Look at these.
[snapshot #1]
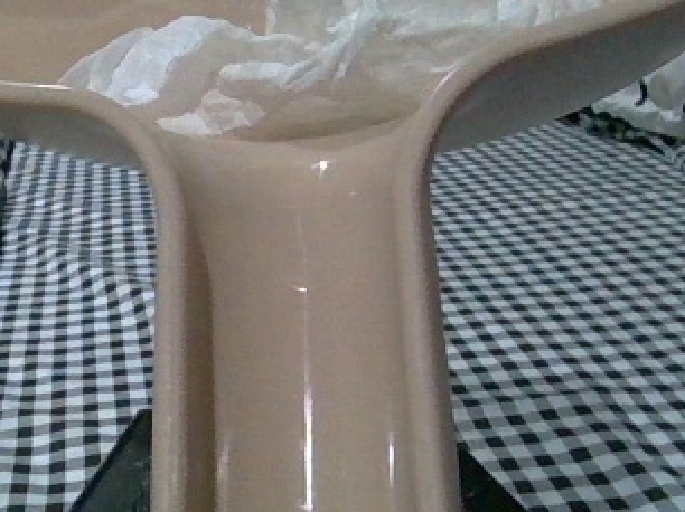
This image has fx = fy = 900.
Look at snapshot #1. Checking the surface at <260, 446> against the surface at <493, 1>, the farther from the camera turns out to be the surface at <493, 1>.
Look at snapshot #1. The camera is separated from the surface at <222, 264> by 9 centimeters.
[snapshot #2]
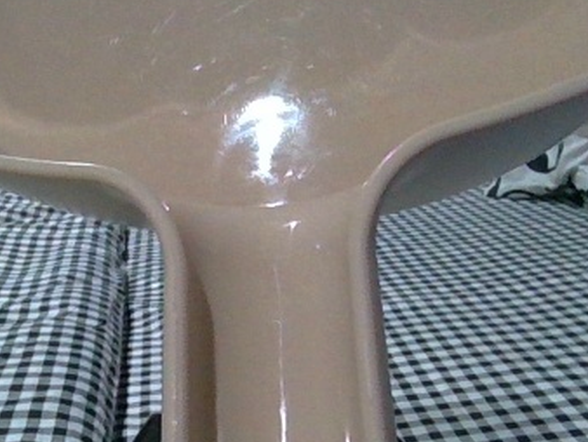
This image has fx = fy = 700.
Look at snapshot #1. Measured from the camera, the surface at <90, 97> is 9 centimeters away.
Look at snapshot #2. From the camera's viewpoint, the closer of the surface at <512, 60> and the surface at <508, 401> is the surface at <512, 60>.
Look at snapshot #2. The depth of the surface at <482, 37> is 17 centimeters.
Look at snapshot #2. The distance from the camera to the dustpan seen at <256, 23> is 17 centimeters.
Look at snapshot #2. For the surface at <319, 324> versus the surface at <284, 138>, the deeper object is the surface at <284, 138>.
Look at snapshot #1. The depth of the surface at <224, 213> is 10 centimeters.
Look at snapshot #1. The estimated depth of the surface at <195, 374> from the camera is 8 centimeters.
